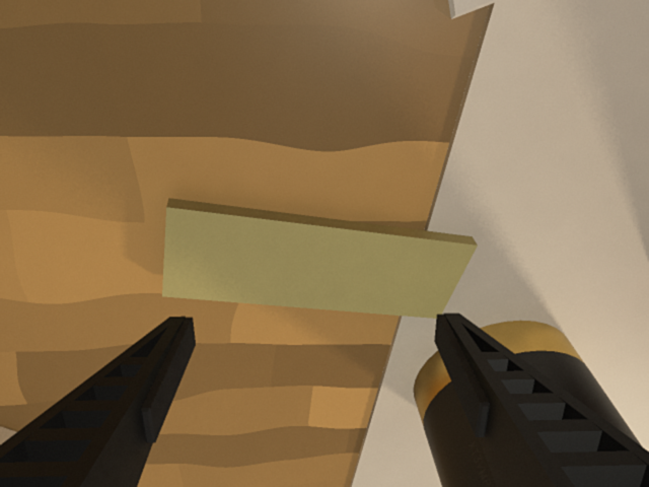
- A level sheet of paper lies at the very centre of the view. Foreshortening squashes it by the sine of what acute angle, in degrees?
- 52°
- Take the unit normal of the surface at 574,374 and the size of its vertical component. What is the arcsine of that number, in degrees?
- 0°
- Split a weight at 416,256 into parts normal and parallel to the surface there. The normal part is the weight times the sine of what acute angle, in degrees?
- 90°
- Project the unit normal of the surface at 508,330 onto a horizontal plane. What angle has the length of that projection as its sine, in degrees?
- 90°
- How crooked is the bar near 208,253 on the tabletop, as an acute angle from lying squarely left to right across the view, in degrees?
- 13°
